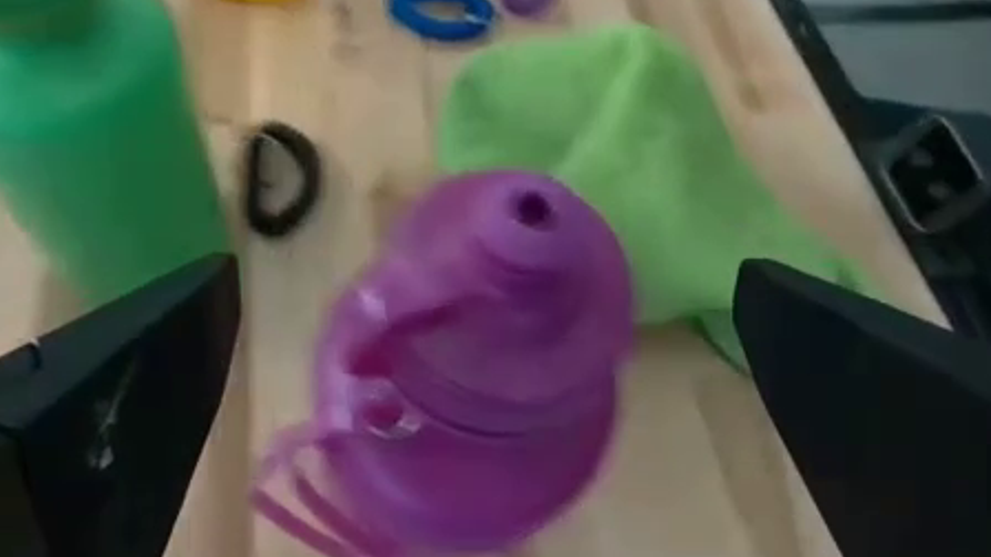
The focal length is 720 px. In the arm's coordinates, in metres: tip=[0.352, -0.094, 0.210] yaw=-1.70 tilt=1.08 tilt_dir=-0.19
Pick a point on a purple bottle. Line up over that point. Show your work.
Purple bottle: pixel (485, 359)
Spot straight below the gripper: (488, 310)
Error right in the picture: about 0.001 m
Error up in the picture: about -0.003 m
Picture right, in the arm's axes = (cos(yaw), sin(yaw)) = (cos(-1.70), sin(-1.70)) = (-0.129, -0.992)
Picture up, in the arm's axes = (-sin(yaw), cos(yaw)) = (0.992, -0.129)
Move = error right * picture right + error up * picture up = 0.001 * (-0.129, -0.992) + (-0.003) * (0.992, -0.129) = (-0.003, -0.001) m
Goal = tip + move = (0.352, -0.094) + (-0.003, -0.001) = (0.349, -0.095) m
Distance to move = sqrt((-0.003)^2 + (-0.001)^2) = 0.003 m
Lined up already (within 0.02 m)? 0.003 < 0.02, so yes
